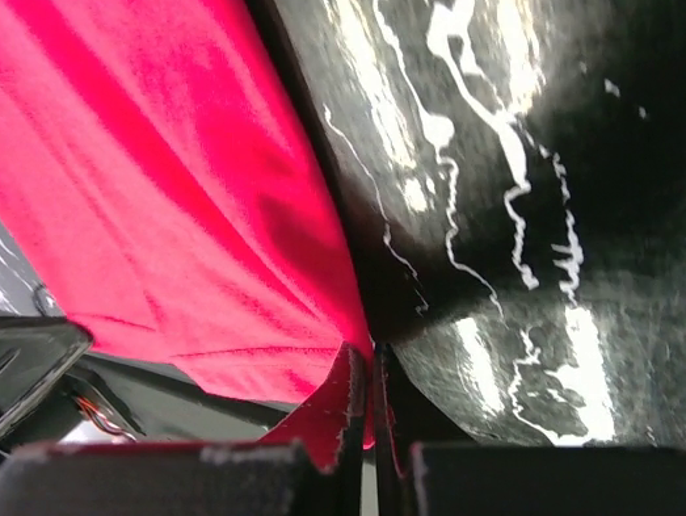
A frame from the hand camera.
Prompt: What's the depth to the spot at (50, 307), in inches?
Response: 15.0in

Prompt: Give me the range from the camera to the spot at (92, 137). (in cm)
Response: 16.2cm

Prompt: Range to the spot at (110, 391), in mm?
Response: 436mm

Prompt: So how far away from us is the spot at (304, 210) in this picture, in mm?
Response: 133mm

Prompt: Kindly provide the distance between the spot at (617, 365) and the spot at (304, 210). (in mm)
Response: 83mm

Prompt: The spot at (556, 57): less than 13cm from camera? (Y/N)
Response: Y

